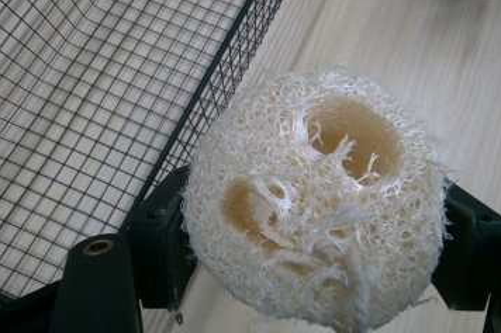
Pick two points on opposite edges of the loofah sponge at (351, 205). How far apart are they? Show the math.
Real size ≈ 5.8 cm
Opposite edges: (193, 164), (442, 230)
Size in the image = √((442 − 193)² + (230 − 164)²) = 258 px
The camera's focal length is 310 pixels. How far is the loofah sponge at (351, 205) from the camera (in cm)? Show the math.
Depth = focal length × real size ÷ size in the image = 310 × 5.8 ÷ 258 = 7.0 cm
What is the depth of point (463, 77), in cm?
27.1
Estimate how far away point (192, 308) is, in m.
0.213
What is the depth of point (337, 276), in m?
0.061
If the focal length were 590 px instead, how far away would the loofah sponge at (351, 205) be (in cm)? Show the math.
Depth = focal length × real size ÷ size in the image = 590 × 5.8 ÷ 258 = 13.3 cm
